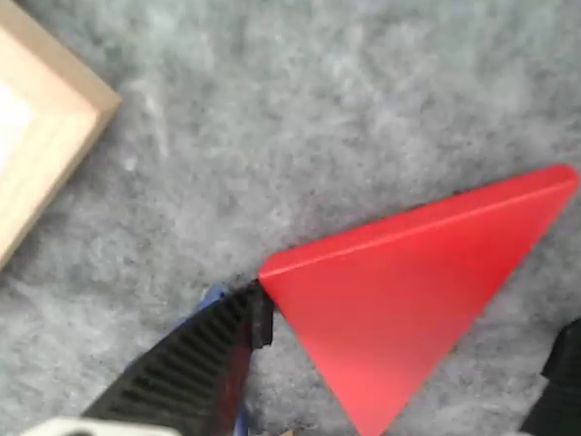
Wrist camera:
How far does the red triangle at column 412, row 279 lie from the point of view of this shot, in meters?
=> The camera is 0.102 meters from the red triangle at column 412, row 279.
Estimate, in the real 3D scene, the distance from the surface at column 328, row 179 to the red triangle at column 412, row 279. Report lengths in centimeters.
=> 3.0 centimeters or so.
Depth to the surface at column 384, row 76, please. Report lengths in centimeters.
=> Around 9.2 centimeters.
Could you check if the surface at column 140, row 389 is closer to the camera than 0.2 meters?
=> yes
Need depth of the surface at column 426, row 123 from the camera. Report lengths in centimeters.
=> 9.5 centimeters from the camera.
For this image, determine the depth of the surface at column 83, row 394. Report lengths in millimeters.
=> Looks like 152 millimeters.
